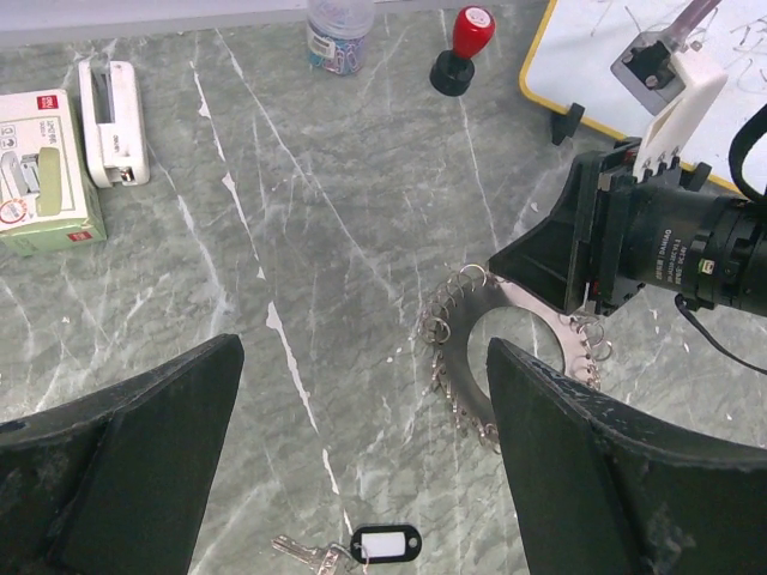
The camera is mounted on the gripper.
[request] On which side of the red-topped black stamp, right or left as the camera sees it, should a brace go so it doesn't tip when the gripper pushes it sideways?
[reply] right
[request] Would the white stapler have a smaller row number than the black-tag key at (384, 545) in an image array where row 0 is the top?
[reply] yes
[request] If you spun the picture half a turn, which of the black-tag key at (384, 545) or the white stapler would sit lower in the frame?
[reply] the white stapler
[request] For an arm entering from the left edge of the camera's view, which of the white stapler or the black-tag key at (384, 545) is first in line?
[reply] the white stapler
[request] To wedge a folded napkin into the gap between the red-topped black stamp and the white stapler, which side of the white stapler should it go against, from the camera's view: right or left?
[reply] right
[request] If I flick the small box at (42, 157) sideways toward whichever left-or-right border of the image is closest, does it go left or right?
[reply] left
